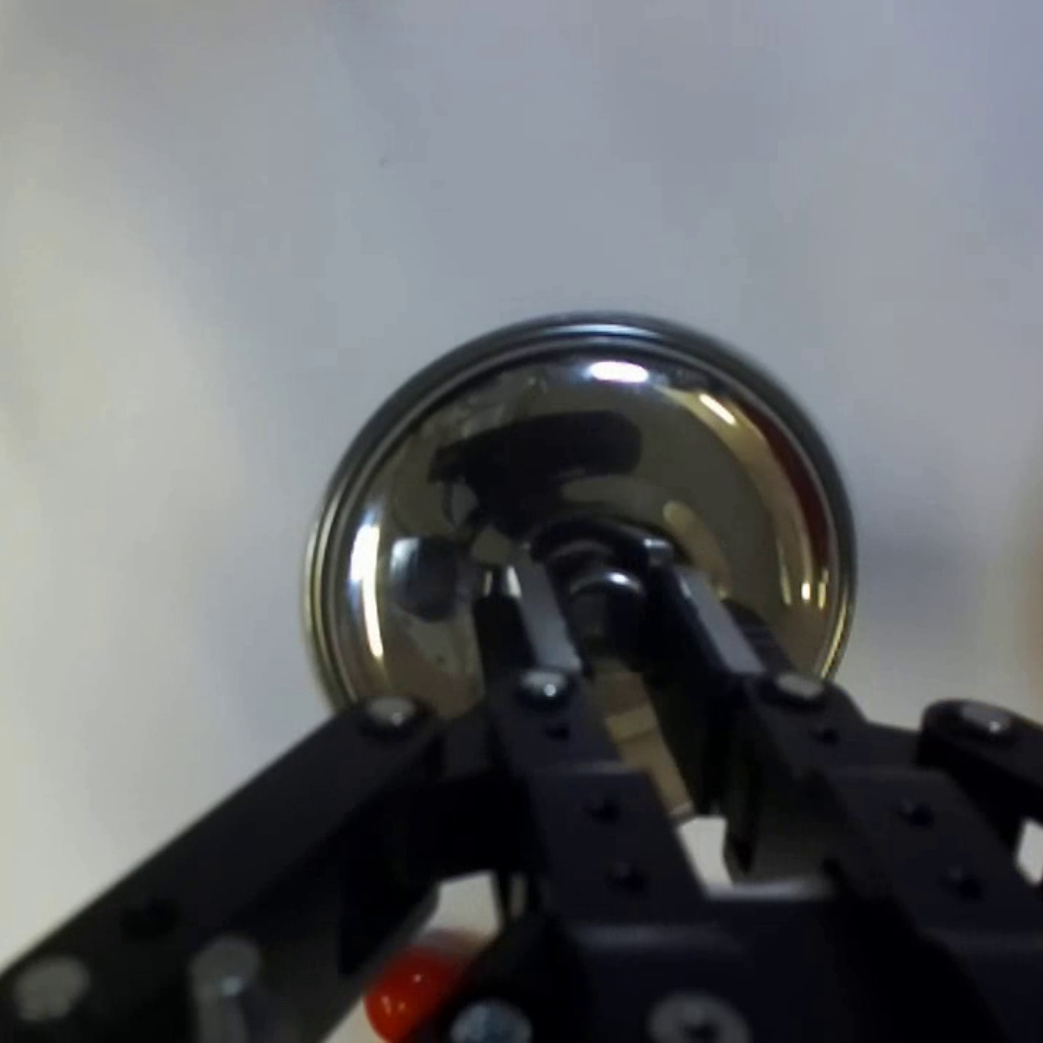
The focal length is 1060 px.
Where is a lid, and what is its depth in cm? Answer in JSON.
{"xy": [590, 415], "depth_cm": 17.0}
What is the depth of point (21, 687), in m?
0.182
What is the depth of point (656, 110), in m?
0.164
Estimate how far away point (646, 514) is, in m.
0.174
